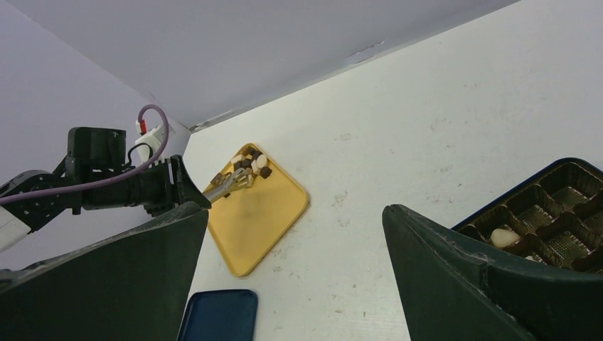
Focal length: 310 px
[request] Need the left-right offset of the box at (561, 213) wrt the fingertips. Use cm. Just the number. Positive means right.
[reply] 29.6
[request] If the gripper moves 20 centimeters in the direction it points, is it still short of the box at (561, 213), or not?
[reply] No.
